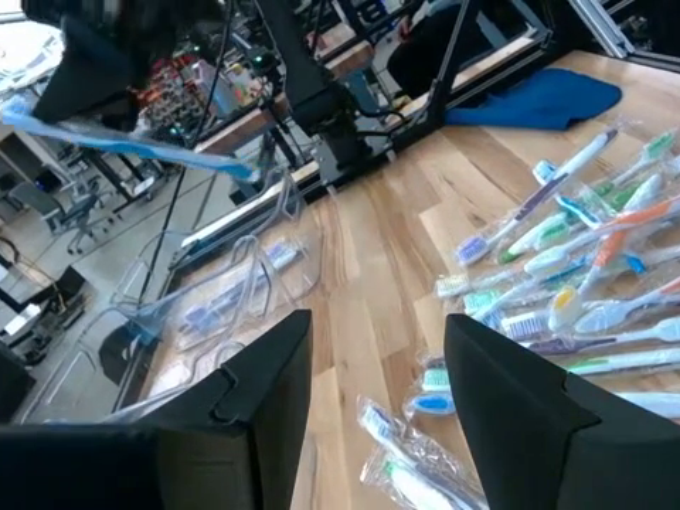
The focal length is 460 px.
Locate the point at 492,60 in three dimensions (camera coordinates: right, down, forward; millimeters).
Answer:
(252, -322, 754)

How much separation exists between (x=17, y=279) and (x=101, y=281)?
2.986ft

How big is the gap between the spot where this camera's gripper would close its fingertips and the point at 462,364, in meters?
0.021

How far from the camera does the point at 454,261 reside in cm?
44.8

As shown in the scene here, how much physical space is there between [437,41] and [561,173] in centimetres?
171.1

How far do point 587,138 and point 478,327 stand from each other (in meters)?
0.475

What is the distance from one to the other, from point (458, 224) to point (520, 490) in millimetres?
435

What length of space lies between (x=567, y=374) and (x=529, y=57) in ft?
2.394

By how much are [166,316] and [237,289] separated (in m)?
0.110

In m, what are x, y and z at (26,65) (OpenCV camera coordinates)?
(-3.251, -1.960, 4.754)

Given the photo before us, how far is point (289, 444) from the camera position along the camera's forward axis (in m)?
0.075

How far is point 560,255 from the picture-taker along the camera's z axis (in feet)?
1.173

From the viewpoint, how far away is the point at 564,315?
29.4cm

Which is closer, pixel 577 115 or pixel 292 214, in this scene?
pixel 577 115

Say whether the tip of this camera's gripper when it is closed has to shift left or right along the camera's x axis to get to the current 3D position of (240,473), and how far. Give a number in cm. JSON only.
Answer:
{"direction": "left", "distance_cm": 2.3}

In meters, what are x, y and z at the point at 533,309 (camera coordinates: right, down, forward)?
(0.146, 0.041, 0.344)

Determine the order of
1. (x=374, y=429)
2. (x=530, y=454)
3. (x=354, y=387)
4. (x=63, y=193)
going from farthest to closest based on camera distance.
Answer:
(x=63, y=193)
(x=354, y=387)
(x=374, y=429)
(x=530, y=454)

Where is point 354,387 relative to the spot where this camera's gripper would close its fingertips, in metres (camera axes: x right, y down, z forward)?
(0.001, 0.093, 0.280)

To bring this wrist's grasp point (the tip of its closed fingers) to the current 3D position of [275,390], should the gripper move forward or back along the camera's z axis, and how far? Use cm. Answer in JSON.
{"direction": "back", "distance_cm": 4.1}

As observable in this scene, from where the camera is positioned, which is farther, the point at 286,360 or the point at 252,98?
the point at 252,98

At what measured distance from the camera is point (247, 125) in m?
1.724

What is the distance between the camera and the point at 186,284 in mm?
754

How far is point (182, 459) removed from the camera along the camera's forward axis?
0.114 feet

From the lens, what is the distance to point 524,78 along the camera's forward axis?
0.675 m

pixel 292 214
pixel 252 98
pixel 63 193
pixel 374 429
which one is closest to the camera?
pixel 374 429

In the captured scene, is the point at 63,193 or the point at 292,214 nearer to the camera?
the point at 292,214

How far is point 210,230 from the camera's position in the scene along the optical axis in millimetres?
860
